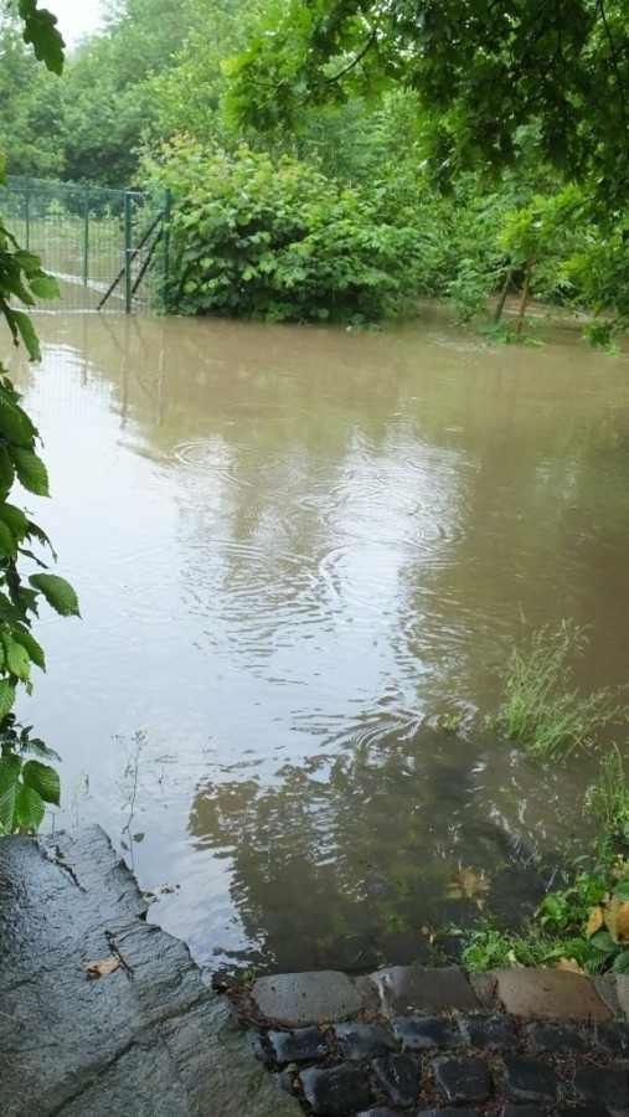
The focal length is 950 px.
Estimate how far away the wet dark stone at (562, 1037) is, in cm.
268.6
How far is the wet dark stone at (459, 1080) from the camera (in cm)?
246.5
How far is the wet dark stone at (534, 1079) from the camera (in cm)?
249.8
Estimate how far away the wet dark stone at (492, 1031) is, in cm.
266.2
